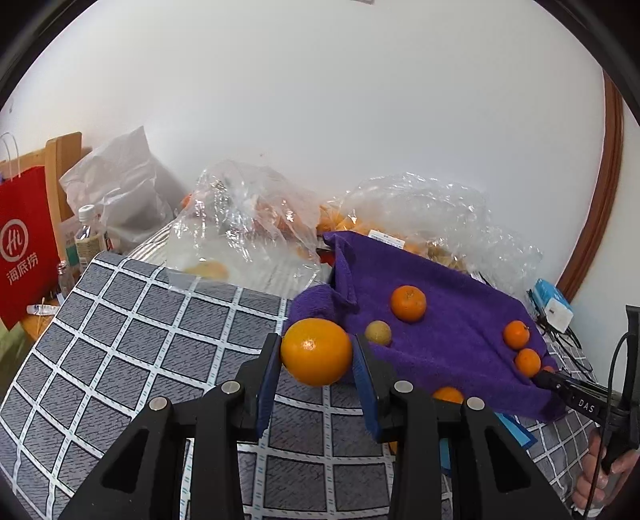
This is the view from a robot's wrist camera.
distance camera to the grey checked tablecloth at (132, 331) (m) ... 0.152
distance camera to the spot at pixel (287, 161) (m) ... 0.418
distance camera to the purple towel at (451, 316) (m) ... 0.283
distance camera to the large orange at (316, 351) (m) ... 0.104
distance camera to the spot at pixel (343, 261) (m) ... 0.246
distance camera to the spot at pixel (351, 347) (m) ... 0.111
